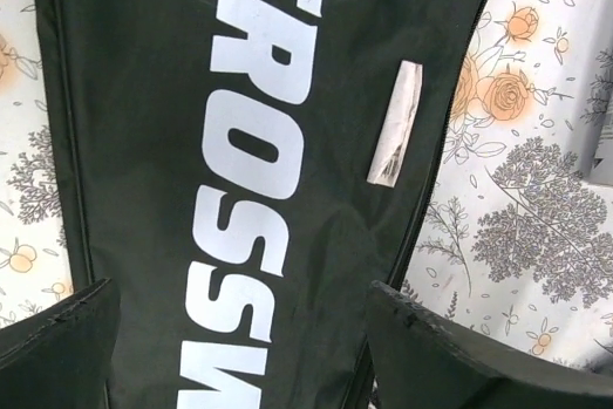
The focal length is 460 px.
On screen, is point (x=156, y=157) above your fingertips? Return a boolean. True
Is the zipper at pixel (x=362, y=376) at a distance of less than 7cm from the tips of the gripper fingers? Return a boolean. False
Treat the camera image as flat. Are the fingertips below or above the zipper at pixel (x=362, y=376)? Above
